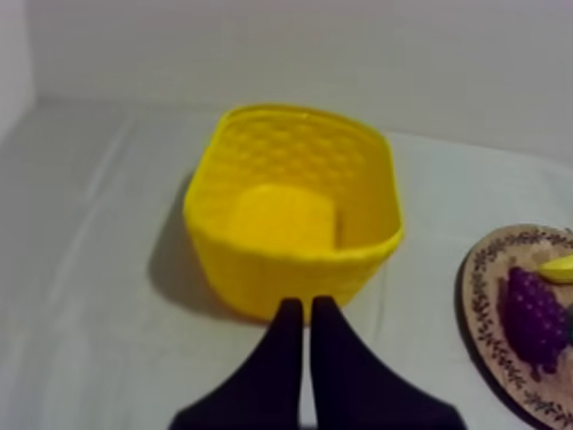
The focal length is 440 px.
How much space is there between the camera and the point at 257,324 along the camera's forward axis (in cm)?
42.4

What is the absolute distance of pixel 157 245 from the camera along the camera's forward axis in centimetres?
48.3

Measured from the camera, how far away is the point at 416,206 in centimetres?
59.1

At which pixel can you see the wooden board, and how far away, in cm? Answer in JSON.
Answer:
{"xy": [479, 300], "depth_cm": 45.9}

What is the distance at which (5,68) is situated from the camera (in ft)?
1.837

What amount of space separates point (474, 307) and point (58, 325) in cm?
43.8

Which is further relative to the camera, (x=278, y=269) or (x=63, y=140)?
(x=63, y=140)

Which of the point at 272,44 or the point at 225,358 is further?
the point at 272,44

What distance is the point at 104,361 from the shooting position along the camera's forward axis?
36.9cm

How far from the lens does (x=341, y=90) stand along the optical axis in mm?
682

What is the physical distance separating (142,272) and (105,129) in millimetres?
291

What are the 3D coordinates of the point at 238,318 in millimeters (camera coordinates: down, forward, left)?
(101, 426, 47)

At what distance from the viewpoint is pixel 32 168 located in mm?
550

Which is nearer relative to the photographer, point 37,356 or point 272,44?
point 37,356

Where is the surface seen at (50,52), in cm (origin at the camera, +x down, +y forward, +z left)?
(-27.3, 63.0, 39.7)

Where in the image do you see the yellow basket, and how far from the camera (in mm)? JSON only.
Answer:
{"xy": [295, 206], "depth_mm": 554}

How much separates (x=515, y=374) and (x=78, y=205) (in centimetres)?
53.9

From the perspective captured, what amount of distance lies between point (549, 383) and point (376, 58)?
1.689ft

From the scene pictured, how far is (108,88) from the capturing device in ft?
2.229
